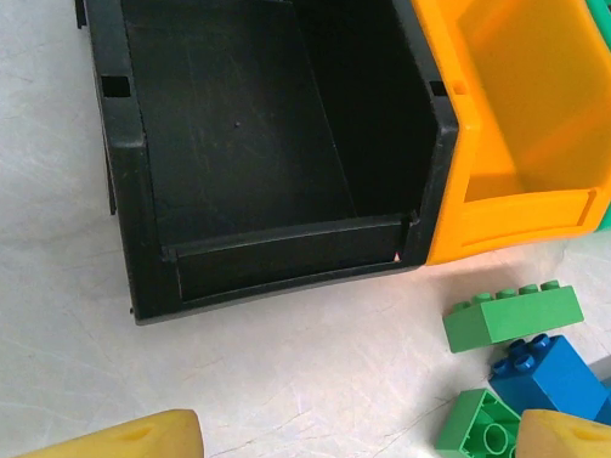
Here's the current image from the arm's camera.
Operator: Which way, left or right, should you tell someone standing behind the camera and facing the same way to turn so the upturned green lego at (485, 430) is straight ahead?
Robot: right
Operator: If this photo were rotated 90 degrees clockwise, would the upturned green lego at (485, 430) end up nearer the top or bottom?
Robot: bottom
